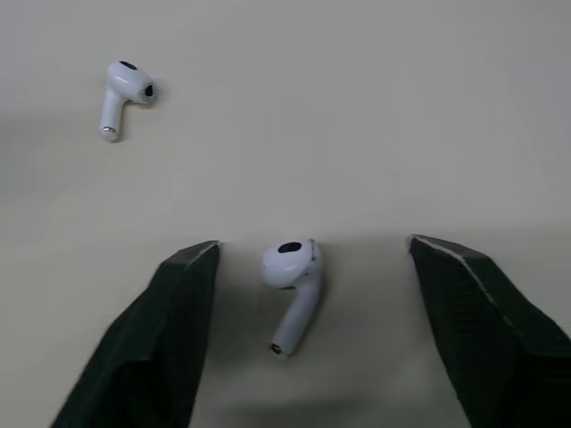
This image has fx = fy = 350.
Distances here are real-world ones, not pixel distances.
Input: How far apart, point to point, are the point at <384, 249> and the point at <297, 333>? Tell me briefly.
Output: roughly 35 mm
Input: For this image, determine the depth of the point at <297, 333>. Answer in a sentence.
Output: I'd estimate 89 mm.
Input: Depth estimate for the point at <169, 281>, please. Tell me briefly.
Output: Depth: 71 mm.
